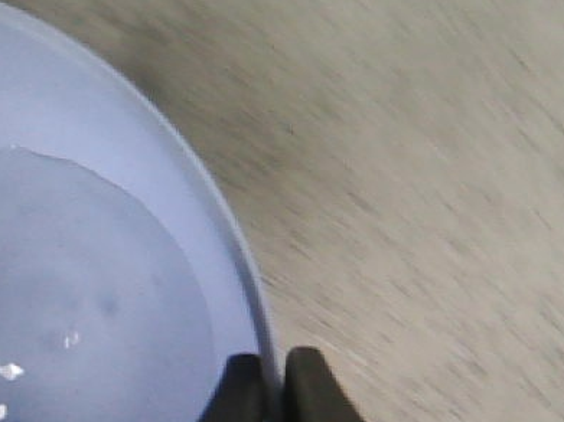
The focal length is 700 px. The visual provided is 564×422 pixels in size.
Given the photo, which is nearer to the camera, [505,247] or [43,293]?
[43,293]

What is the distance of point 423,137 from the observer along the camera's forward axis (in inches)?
10.84

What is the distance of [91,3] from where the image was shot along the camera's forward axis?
0.988 ft

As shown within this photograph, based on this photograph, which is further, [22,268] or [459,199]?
[459,199]

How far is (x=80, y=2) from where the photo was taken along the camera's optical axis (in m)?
0.302

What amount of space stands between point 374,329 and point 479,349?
3.9 centimetres

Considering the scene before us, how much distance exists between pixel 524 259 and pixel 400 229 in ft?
0.153

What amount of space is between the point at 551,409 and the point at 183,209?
169mm

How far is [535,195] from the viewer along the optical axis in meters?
0.268

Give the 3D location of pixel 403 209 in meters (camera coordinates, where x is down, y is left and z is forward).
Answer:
(-0.001, -0.046, 0.269)

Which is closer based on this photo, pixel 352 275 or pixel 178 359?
pixel 178 359

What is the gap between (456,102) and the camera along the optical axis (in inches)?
10.95

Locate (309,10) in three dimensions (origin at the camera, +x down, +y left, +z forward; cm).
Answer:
(-8.3, -1.1, 29.1)

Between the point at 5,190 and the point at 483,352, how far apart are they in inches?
6.94

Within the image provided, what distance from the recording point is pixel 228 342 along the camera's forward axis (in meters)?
0.156

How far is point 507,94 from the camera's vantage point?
0.911 ft

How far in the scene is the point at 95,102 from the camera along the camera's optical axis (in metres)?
0.154

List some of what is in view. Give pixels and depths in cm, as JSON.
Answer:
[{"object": "bowl", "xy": [16, 316], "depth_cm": 16.5}]
